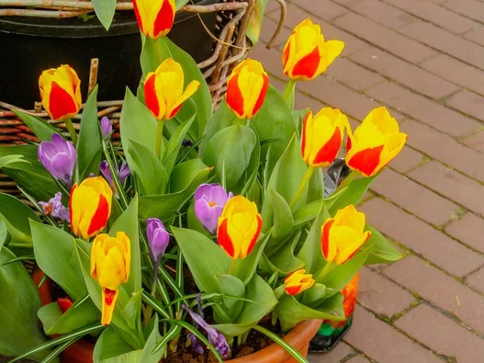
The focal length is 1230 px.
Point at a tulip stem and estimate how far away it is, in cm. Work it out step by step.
Pixel: (301, 187)
Endpoints: (291, 209), (312, 166)
Size in pixels = √((312 - 291)² + (209 - 166)²) = 48 px
True size ≈ 4.2 cm
Distance from the camera = focal length × true size / size in pixels = 1230 × 4.2 / 48 = 107.6 cm
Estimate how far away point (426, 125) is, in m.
1.98
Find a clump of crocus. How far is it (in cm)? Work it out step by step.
Pixel: (58, 158)
Endpoints: (51, 135), (71, 186)
Size in pixels = √((71 - 51)² + (186 - 135)²) = 55 px
True size ≈ 4.9 cm
Distance from the camera = focal length × true size / size in pixels = 1230 × 4.9 / 55 = 109.6 cm
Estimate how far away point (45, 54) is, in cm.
121.3
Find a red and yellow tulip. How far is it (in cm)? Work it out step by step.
Pixel: (110, 269)
Endpoints: (106, 324), (117, 232)
Size in pixels = √((117 - 106)² + (324 - 232)²) = 93 px
True size ≈ 7.2 cm
Distance from the camera = focal length × true size / size in pixels = 1230 × 7.2 / 93 = 95.2 cm
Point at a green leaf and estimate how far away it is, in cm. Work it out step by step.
Pixel: (10, 311)
Endpoints: (4, 247), (15, 355)
Size in pixels = √((15 - 4)² + (355 - 247)²) = 109 px
True size ≈ 9.5 cm
Distance from the camera = focal length × true size / size in pixels = 1230 × 9.5 / 109 = 107.2 cm
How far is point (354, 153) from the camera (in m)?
1.05
